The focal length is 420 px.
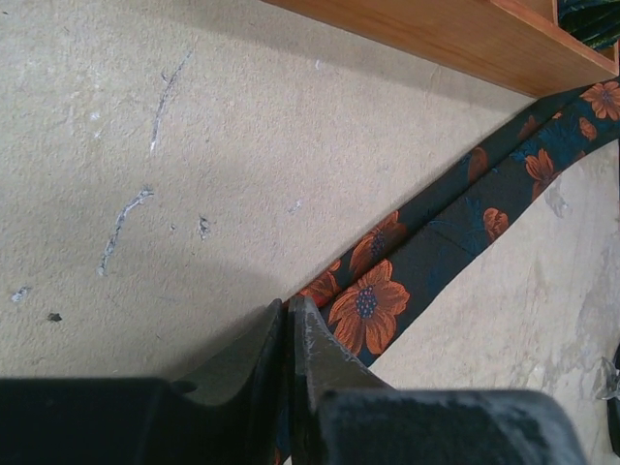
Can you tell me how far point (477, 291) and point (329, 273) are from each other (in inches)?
4.39

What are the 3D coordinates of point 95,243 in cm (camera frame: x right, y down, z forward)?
(-6.0, 0.3, 11.6)

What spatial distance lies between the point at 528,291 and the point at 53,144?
27.6cm

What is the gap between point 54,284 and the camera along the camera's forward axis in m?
0.110

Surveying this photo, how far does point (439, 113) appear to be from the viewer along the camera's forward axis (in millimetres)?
216

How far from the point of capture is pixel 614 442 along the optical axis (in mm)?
362

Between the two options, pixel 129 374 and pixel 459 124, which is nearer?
pixel 129 374

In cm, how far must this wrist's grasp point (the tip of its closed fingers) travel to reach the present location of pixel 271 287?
1.0

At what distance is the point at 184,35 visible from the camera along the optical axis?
133mm

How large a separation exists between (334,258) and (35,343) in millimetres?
105

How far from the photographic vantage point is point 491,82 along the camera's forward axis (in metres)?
0.247

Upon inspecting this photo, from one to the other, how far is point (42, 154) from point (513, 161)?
24.0 cm

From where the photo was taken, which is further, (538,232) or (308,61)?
(538,232)

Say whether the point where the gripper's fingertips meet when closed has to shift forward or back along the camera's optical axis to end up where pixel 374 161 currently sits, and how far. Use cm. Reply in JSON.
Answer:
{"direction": "forward", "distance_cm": 3.7}

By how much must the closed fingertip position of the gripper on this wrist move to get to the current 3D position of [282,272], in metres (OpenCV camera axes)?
(-0.004, -0.012, 0.007)

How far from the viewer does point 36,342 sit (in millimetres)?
107

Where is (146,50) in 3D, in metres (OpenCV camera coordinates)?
(-0.049, -0.055, 0.126)

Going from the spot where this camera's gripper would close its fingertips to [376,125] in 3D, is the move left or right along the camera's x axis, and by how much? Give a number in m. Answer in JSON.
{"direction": "right", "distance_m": 0.036}

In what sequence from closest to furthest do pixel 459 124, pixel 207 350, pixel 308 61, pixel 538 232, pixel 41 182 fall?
pixel 41 182 < pixel 207 350 < pixel 308 61 < pixel 459 124 < pixel 538 232

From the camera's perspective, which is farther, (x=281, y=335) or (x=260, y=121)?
(x=260, y=121)

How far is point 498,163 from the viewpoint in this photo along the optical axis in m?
0.244

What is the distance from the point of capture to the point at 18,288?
0.105 m

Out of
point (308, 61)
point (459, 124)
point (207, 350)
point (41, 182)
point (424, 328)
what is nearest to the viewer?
point (41, 182)

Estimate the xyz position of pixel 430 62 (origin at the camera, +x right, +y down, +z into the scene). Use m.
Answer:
(0.062, -0.087, 0.212)

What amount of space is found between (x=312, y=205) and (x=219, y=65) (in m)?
0.060

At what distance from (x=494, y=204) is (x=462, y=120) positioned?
51mm

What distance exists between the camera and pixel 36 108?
0.356 feet
